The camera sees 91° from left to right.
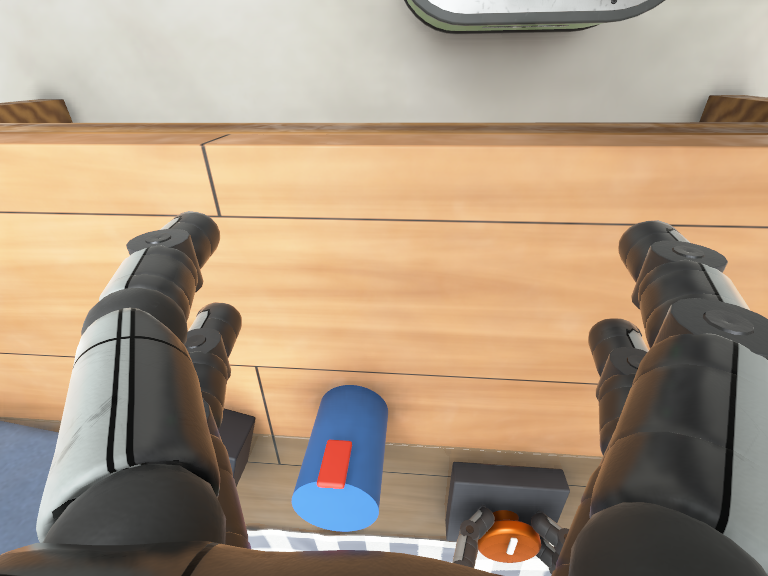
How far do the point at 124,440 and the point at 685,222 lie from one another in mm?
282

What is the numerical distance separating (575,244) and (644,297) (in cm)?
16.0

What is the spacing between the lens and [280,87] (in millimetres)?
878

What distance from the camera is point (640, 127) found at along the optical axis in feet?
0.975

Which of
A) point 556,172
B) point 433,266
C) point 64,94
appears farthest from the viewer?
point 64,94

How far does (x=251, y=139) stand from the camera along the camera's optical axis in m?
0.239

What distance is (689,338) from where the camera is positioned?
0.066m

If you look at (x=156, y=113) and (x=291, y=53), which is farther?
(x=156, y=113)

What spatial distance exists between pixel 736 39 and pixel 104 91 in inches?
54.81

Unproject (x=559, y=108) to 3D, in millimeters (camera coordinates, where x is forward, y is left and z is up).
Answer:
(851, -394, 403)

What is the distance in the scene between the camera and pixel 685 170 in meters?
0.210

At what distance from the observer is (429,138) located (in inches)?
9.26

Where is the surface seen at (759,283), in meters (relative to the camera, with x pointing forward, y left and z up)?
(0.240, -0.238, 0.003)

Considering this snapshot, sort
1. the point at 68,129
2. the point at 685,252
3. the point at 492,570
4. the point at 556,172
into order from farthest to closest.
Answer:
the point at 492,570
the point at 68,129
the point at 556,172
the point at 685,252

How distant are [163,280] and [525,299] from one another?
8.97 inches

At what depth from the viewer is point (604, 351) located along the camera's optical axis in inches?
4.93

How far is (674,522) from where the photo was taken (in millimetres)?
39

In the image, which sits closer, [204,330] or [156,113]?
[204,330]

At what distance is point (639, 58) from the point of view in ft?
2.598

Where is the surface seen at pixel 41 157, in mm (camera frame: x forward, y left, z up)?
(239, 216, 82)

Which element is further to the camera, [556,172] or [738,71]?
[738,71]

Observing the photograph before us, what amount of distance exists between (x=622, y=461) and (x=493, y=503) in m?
0.352

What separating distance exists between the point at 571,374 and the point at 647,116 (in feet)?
2.752
